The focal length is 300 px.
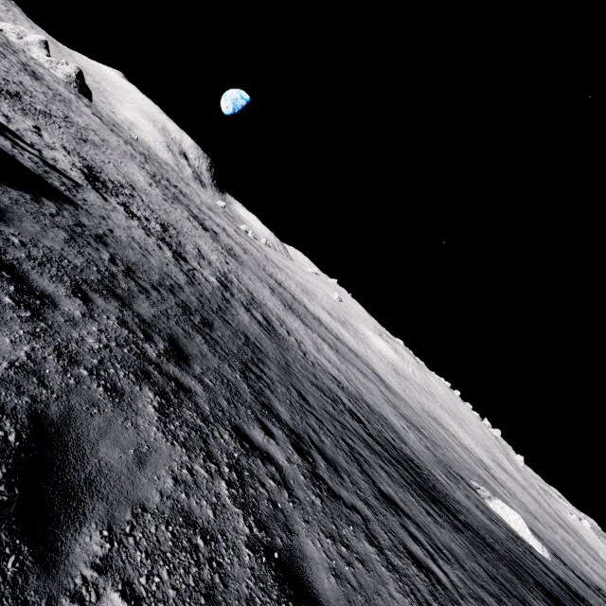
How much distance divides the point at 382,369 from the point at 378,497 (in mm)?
55212

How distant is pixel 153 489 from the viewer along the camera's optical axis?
9.14 feet

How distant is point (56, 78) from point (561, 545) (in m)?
120

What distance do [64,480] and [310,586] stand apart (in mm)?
2606

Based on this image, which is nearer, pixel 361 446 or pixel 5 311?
pixel 5 311

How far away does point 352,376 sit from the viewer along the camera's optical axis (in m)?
29.9

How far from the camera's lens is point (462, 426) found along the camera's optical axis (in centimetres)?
6894

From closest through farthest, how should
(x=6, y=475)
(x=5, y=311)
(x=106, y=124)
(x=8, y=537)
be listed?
1. (x=8, y=537)
2. (x=6, y=475)
3. (x=5, y=311)
4. (x=106, y=124)

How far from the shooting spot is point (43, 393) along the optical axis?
282 centimetres

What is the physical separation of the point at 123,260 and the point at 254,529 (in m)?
8.75

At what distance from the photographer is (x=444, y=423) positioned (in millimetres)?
59750

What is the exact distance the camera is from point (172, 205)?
3475 centimetres

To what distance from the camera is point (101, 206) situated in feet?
46.5

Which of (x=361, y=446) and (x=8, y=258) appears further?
(x=361, y=446)

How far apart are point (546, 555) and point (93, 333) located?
34.7 m

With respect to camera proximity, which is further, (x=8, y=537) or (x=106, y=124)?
(x=106, y=124)

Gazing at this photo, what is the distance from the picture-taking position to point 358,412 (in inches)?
691

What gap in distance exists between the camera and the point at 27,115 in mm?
19359

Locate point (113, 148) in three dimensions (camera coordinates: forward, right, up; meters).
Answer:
(37.66, -23.59, 19.24)

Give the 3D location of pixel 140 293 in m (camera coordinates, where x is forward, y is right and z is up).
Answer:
(7.75, -4.16, 0.25)

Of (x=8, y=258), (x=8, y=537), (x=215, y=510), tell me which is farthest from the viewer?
(x=8, y=258)

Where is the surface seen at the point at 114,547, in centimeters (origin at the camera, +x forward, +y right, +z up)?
(211, -132, -171)

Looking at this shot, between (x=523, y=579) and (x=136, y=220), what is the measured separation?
24177 mm
